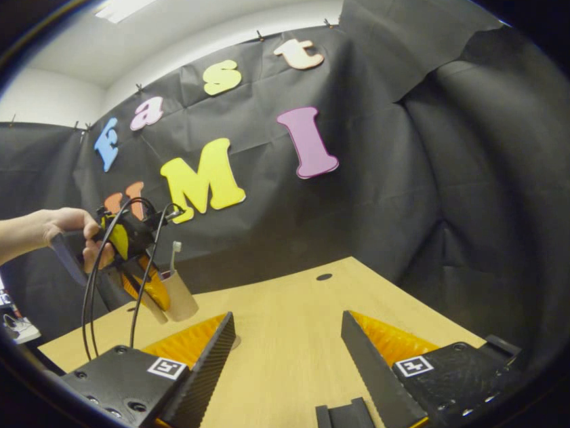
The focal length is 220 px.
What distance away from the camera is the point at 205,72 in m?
0.930

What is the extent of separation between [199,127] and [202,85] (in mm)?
330

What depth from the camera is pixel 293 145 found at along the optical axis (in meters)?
0.756

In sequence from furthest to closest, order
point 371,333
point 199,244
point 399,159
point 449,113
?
point 199,244 → point 399,159 → point 449,113 → point 371,333

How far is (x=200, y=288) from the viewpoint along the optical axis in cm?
81.1

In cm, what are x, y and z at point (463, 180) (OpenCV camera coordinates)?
(55.9, -12.3, 50.6)

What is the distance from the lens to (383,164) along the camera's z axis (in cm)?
70.0

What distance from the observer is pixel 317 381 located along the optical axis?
0.214 m

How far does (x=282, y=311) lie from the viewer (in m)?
0.488

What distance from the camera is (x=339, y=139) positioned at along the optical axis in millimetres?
739

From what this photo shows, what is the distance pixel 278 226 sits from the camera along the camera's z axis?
30.41 inches

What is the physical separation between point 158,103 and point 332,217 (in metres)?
1.202

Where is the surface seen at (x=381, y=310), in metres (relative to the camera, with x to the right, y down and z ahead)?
(0.183, 0.207, 0.346)

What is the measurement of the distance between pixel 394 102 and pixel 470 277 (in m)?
0.805

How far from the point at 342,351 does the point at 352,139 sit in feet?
2.432

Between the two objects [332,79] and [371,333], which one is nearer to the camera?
[371,333]

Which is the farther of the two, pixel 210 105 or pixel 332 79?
pixel 210 105

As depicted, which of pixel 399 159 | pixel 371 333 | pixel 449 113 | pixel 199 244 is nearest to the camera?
pixel 371 333

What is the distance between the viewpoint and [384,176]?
70.0 centimetres

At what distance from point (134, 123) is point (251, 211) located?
1.049 metres

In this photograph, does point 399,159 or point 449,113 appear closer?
point 449,113

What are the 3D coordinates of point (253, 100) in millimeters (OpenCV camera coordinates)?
(-140, -571, 844)

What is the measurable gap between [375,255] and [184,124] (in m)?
1.078
